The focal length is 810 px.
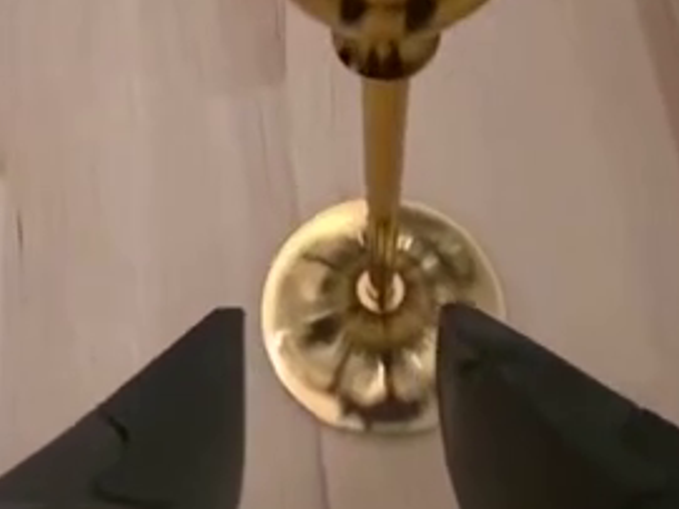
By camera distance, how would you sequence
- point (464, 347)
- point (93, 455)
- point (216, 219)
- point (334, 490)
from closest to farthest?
point (93, 455) < point (464, 347) < point (334, 490) < point (216, 219)

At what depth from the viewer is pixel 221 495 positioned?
0.267 ft

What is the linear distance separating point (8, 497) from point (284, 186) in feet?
0.63

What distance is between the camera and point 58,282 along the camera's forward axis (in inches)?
9.50

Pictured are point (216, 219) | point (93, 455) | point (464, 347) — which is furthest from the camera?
point (216, 219)

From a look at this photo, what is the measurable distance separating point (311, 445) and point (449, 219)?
76mm

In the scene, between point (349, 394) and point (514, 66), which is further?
point (514, 66)

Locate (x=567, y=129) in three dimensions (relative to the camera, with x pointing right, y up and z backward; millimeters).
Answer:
(68, 38, -249)

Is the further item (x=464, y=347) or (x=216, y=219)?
(x=216, y=219)

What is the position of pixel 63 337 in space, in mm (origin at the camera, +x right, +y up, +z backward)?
(-82, -24, -237)

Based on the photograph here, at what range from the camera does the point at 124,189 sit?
249mm

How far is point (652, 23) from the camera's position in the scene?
25.8 centimetres

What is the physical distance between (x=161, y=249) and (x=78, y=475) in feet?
0.61

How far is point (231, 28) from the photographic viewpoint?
26.2cm

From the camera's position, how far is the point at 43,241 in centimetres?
24.5

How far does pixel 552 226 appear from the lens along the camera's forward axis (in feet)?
0.79

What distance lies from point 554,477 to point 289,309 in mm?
161

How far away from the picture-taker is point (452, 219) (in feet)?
0.80

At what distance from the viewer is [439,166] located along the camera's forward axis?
0.25 m

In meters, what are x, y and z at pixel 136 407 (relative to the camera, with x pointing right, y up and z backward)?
(-0.019, -0.014, -0.074)

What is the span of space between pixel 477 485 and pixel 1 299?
0.617 feet

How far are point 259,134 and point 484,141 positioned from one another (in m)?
0.07

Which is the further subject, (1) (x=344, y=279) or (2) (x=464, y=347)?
(1) (x=344, y=279)
